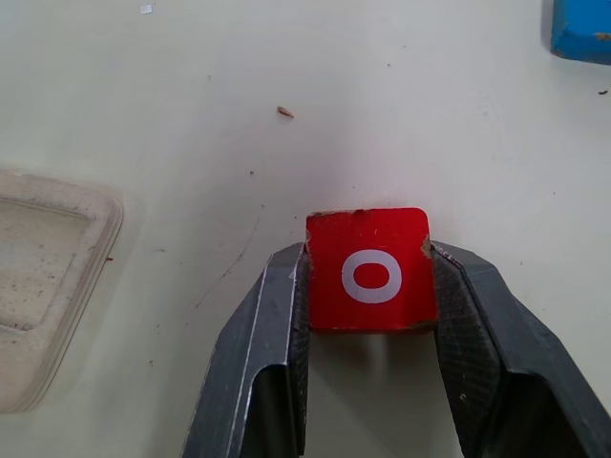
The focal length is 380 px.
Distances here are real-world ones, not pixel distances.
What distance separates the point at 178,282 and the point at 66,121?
75 mm

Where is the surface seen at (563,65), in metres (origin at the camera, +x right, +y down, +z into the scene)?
(0.089, -0.055, 0.126)

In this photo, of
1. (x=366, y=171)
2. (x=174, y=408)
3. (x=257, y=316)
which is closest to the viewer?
(x=257, y=316)

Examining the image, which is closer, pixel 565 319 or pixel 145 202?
pixel 565 319

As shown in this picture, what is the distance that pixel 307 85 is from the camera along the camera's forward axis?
13.0 cm

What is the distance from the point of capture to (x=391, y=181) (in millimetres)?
112

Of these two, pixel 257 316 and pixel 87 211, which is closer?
pixel 257 316

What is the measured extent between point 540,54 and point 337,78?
0.232 ft

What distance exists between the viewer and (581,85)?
123mm

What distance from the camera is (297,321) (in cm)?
7.1

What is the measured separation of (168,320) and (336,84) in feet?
0.305

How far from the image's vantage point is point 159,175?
11.9 cm

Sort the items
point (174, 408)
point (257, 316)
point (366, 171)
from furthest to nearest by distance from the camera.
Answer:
point (366, 171) > point (174, 408) > point (257, 316)

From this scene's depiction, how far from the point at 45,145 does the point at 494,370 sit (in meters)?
0.143

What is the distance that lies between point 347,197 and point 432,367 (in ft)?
0.167

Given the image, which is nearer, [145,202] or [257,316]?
[257,316]

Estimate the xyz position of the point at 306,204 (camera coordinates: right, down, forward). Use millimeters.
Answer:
(2, -7, 110)

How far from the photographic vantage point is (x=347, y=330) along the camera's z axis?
9.3 centimetres

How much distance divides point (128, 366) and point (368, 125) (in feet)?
0.325

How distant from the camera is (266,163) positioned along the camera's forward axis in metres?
0.119

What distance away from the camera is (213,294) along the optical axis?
0.101 meters

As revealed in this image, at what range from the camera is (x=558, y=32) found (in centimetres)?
12.5

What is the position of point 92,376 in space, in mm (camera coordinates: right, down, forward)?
(-52, 37, 94)
